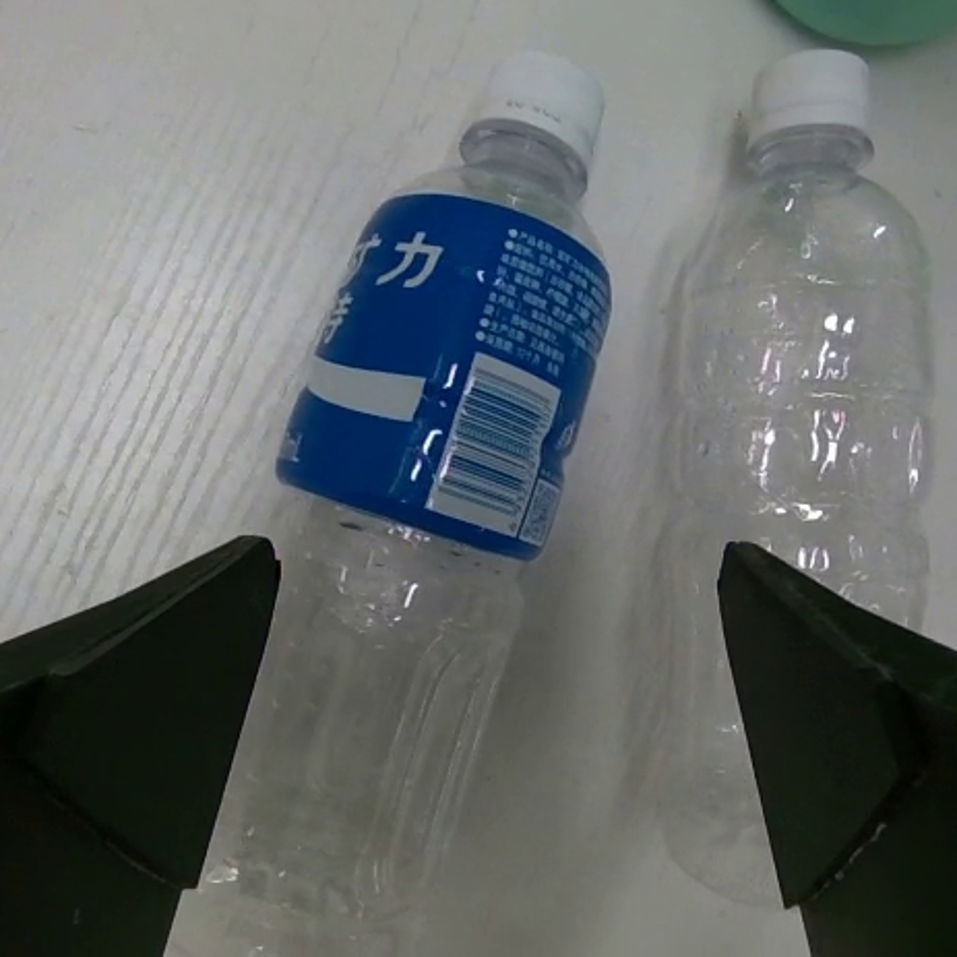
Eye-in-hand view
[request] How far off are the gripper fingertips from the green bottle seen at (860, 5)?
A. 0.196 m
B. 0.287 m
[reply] A. 0.196 m
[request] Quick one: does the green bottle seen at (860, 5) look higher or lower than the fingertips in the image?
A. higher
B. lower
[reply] A. higher
